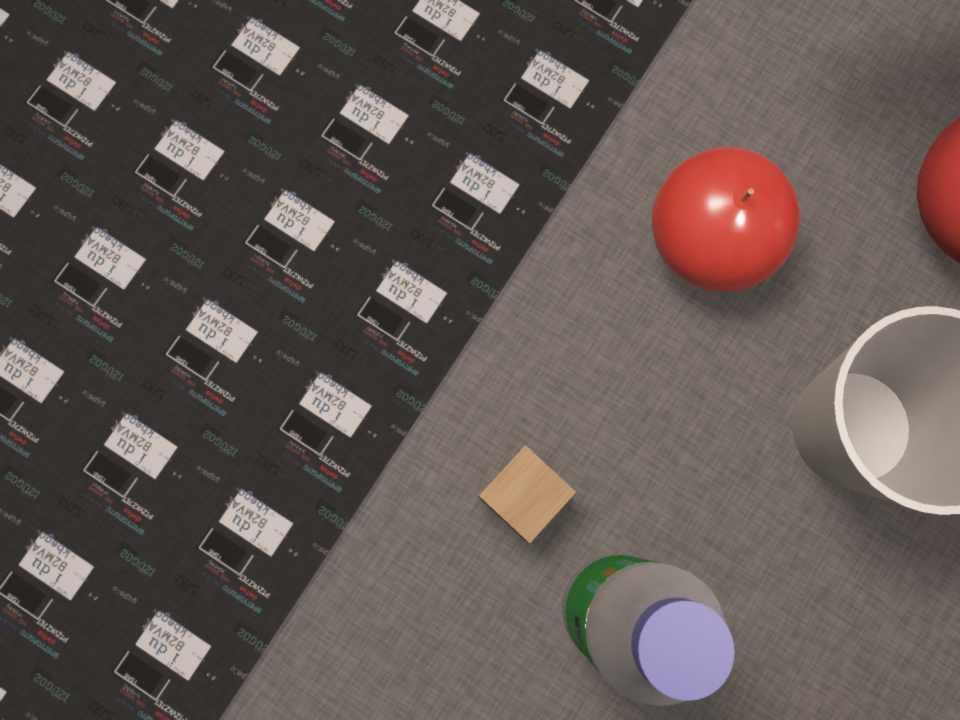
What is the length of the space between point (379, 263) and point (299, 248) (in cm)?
10.1

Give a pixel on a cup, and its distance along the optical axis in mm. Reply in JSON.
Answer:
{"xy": [890, 413], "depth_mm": 449}

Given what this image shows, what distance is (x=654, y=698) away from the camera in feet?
1.086

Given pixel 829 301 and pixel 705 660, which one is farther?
pixel 829 301

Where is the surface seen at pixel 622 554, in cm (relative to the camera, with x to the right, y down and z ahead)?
(6.4, 8.8, 43.9)

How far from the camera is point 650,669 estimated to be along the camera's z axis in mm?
301

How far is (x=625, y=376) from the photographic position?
0.453 metres

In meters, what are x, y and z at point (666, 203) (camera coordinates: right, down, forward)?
(0.081, -0.068, 0.422)

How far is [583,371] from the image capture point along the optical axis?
452mm

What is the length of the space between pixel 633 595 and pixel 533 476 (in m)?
0.094

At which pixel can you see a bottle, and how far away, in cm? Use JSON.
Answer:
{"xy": [648, 629], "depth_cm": 30.3}

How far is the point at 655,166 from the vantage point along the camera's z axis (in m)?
0.469

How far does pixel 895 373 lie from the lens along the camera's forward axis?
1.436ft

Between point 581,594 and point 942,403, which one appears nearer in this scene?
point 581,594

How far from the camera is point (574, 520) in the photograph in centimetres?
44.2

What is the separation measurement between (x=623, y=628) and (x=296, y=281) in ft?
3.062

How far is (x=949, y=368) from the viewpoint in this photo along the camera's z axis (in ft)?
1.340

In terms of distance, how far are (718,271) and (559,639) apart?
6.94 inches

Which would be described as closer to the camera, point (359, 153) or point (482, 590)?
point (482, 590)
